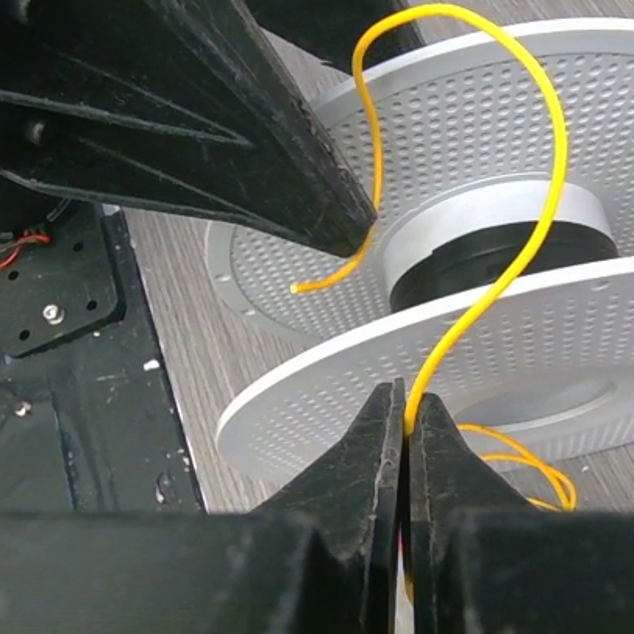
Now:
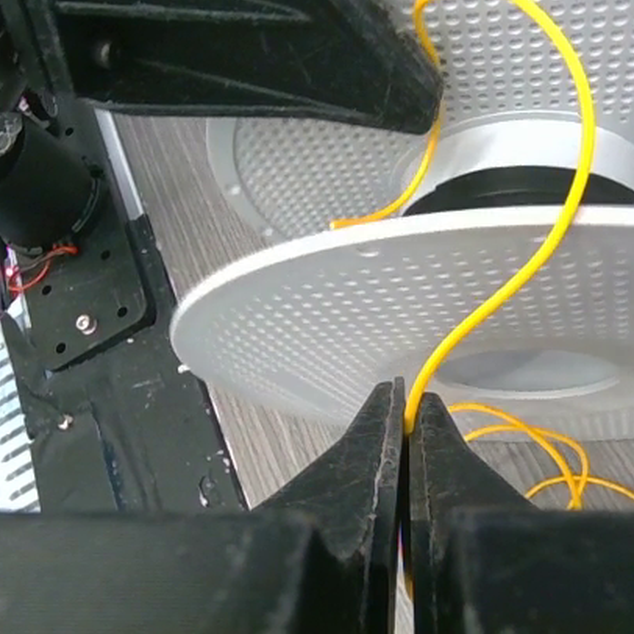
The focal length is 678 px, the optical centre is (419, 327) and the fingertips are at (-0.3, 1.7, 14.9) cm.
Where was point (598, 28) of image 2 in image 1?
[571, 103]
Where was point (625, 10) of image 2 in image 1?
[594, 87]
